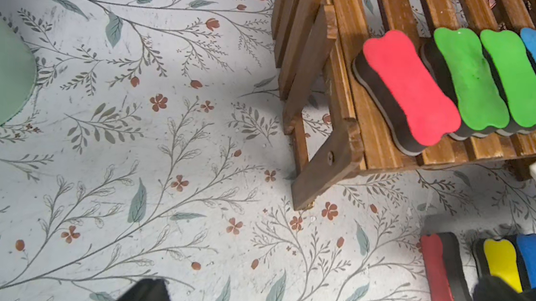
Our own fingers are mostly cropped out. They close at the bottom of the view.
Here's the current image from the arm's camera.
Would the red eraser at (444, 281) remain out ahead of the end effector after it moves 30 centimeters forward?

no

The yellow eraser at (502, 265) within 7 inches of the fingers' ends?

no

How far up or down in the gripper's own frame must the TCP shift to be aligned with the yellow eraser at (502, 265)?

down by 19.2 centimeters

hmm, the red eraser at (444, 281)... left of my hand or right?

right

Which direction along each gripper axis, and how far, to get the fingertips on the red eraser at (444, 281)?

right by 11.8 centimeters, down by 17.7 centimeters and forward by 13.5 centimeters

